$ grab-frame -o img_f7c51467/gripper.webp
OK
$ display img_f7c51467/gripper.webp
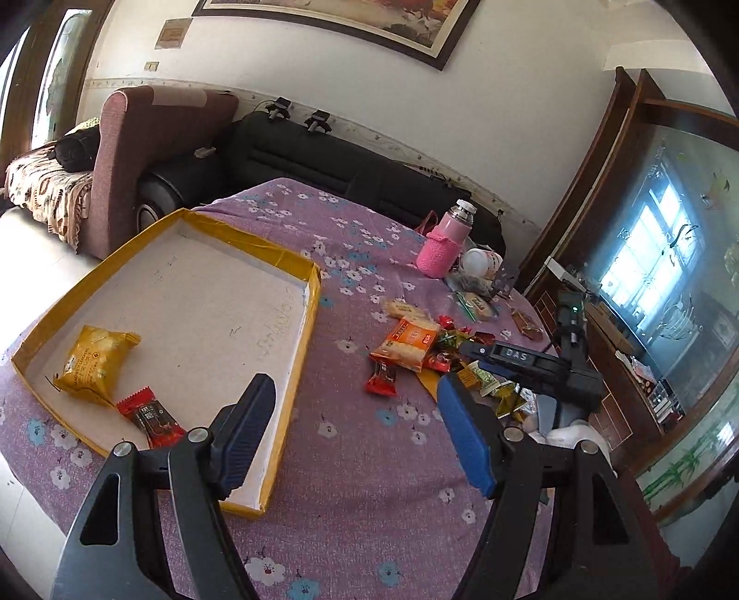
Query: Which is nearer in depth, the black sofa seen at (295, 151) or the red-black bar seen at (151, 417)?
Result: The red-black bar
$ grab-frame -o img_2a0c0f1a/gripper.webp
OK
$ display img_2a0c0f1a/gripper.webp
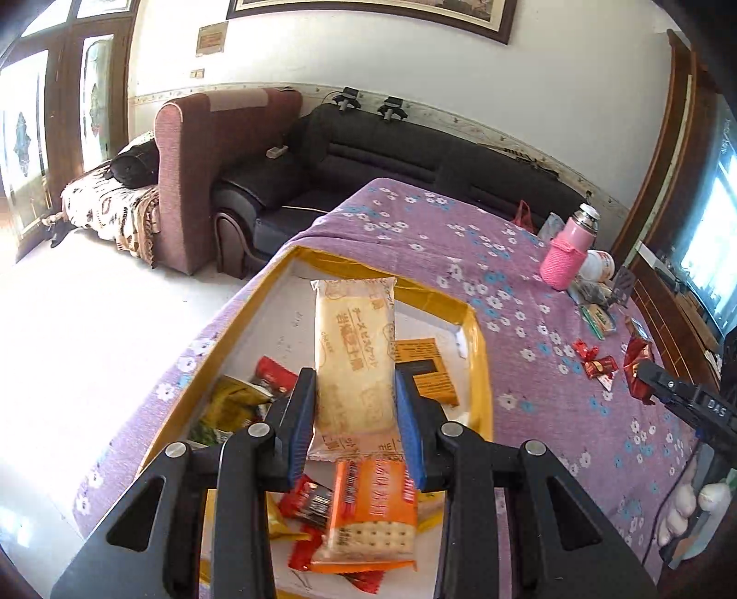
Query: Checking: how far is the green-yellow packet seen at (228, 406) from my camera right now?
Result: About 178 millimeters
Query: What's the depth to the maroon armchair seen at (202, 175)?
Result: About 1056 millimeters
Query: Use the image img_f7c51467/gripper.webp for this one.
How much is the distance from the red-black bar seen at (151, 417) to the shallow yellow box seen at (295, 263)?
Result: About 273 millimeters
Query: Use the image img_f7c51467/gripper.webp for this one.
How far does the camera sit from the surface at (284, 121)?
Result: About 1438 millimeters
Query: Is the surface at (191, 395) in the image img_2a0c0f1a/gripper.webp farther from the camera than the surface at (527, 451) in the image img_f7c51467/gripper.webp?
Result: Yes
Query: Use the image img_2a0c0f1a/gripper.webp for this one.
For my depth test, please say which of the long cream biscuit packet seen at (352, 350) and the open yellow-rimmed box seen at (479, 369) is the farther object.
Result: The open yellow-rimmed box
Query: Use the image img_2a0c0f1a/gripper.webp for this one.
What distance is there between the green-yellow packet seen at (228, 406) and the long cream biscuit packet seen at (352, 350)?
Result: About 119 millimeters
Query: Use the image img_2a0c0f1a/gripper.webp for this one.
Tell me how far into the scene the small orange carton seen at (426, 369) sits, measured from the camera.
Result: About 256 millimeters
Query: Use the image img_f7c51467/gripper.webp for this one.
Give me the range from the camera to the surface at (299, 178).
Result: About 1472 millimeters
